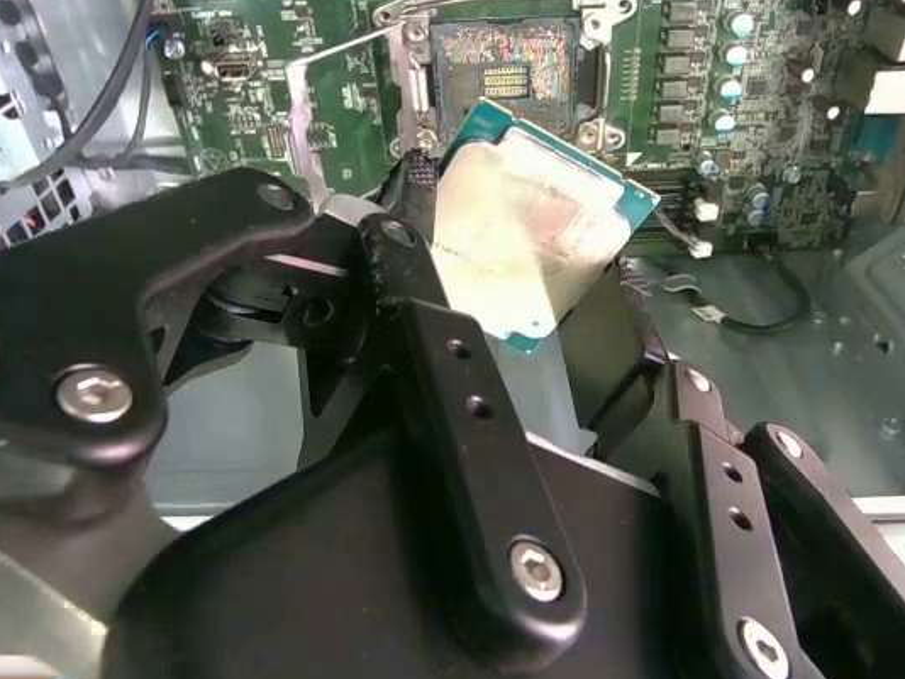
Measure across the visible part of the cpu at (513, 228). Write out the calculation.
Real size ≈ 4.2 cm
Endpoints: (438, 185), (598, 278)
Size in pixels = √((598 − 438)² + (278 − 185)²) = 185 px
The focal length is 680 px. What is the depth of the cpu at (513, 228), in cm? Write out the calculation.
Distance from the camera = focal length × real size / size in pixels = 680 × 4.2 / 185 = 15.4 cm
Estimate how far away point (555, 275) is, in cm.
15.0
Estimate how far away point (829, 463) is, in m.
0.226
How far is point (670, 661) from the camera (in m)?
0.068
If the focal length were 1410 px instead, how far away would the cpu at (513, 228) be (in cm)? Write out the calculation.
Distance from the camera = focal length × real size / size in pixels = 1410 × 4.2 / 185 = 32.0 cm
